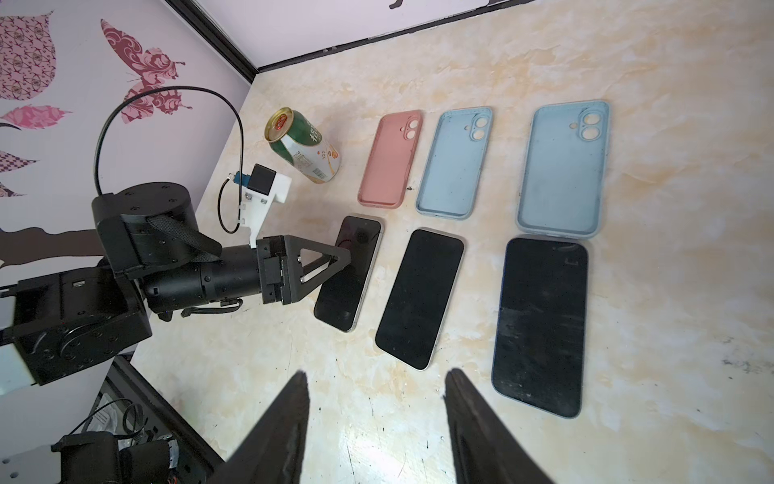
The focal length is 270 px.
Q1. Left of the end effector or right of it, where's the black phone at [342, 291]?
A1. Left.

Q2. How far must I push the gripper forward so the fingertips line up with the black phone at [342, 291] (millimetres)?
A2. About 242 mm.

Q3. What's the along-axis gap between the gripper tips and the pink phone case at [385, 177] (millimetres)?
A3. About 345 mm.

